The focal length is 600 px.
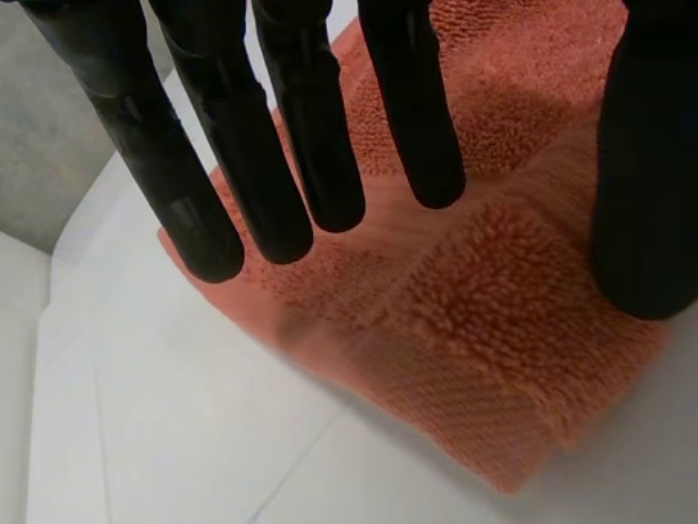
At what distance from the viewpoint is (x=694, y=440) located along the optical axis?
0.104 metres

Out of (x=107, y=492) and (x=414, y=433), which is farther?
(x=107, y=492)

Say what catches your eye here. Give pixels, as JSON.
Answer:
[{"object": "towel", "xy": [494, 315]}]

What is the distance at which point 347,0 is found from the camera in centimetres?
34.6

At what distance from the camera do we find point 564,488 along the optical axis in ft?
0.385

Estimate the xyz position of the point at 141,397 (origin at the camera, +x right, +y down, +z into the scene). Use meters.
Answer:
(-0.097, 0.064, 0.284)

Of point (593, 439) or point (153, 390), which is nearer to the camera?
point (593, 439)

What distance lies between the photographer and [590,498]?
113 millimetres

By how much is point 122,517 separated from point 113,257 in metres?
0.238

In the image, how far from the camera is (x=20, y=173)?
2.047 ft

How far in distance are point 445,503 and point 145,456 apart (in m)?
0.160

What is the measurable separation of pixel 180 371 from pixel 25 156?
0.456 m

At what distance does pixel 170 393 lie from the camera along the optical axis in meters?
0.264

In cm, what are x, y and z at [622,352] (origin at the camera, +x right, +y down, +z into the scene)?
(5.2, 1.7, 10.9)

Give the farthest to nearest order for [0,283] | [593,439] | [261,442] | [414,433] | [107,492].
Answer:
[0,283]
[107,492]
[261,442]
[414,433]
[593,439]

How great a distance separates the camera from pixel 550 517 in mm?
117

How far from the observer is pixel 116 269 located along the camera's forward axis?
16.46 inches

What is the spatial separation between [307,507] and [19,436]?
0.283m
